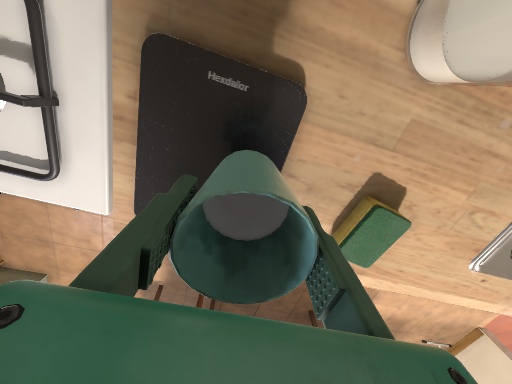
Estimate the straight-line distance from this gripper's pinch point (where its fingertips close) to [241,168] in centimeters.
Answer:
4.0

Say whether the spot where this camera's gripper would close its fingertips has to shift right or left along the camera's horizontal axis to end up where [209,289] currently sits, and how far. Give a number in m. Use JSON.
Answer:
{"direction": "left", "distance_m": 0.020}

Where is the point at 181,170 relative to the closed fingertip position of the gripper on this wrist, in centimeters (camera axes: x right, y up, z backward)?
(-8.3, 3.2, -8.9)

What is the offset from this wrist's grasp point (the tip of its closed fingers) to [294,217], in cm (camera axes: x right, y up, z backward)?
(3.2, -1.0, 1.6)

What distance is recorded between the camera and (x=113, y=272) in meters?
0.06

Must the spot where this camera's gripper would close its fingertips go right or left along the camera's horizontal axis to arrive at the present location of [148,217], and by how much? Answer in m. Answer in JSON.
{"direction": "left", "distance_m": 0.038}

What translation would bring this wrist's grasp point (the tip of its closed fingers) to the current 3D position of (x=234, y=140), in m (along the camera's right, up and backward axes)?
(-0.018, 0.065, -0.076)

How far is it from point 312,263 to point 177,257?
0.226 ft

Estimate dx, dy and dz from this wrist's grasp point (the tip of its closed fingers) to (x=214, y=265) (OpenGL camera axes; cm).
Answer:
(-2.0, -4.1, 2.1)

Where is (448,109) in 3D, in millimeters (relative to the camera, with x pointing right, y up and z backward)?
(228, 98, -231)

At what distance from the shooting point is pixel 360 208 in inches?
10.84

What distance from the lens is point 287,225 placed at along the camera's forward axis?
140mm

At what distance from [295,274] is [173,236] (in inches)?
2.73

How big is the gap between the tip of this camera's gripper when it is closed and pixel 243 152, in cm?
4.1

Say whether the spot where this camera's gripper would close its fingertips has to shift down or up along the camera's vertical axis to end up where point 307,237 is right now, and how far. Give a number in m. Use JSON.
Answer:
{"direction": "down", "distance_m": 0.018}

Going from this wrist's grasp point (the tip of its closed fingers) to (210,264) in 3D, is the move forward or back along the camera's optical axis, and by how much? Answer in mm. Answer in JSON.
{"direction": "back", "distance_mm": 23}

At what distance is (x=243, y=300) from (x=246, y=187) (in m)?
0.07

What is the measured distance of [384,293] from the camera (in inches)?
69.68

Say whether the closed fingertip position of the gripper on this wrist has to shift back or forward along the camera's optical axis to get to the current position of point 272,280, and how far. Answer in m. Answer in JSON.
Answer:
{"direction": "back", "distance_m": 0.027}

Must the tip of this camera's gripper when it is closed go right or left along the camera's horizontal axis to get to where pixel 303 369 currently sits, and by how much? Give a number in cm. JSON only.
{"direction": "right", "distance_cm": 1.6}
